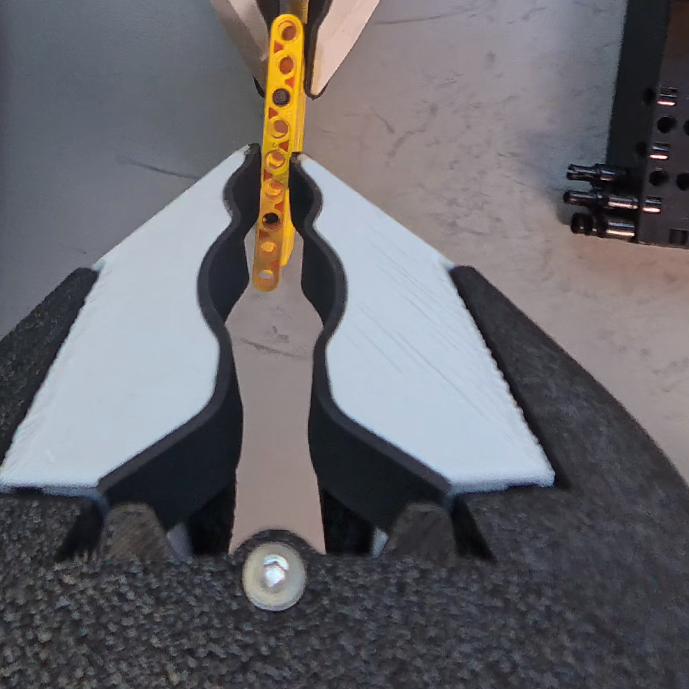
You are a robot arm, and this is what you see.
Measured from the camera, the point at (x=183, y=363) is 8 cm away.
Measured from the camera, the point at (x=428, y=494) is 7 cm away.
Measured from the camera, the point at (x=26, y=266) is 19 cm away.
Measured from the camera, the point at (x=6, y=400) is 7 cm away.
Measured from the camera, the point at (x=652, y=135) is 17 cm away.
Measured from the camera, the point at (x=51, y=129) is 18 cm away.
